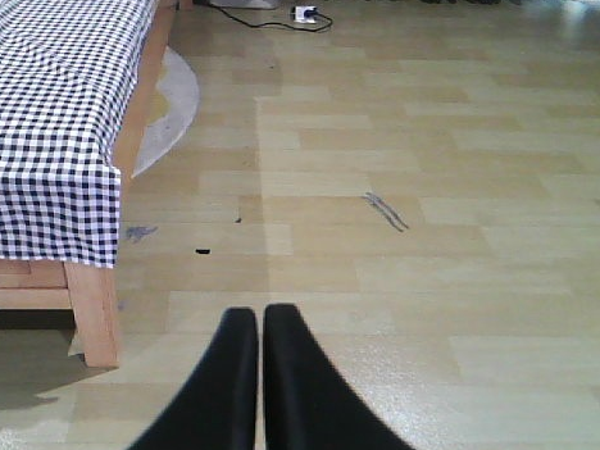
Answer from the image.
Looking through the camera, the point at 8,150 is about 0.994 m away.
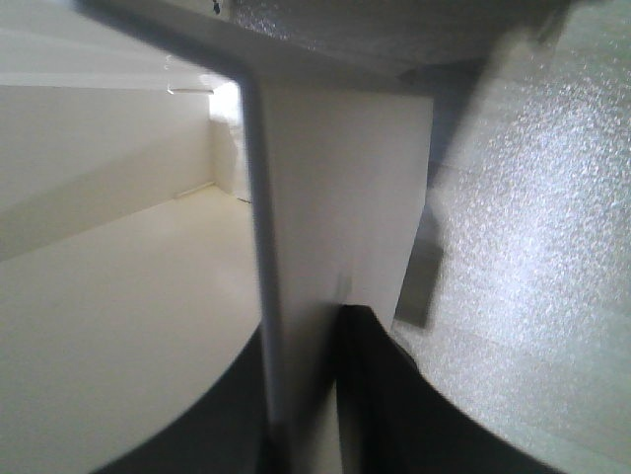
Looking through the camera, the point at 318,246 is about 0.103 m away.
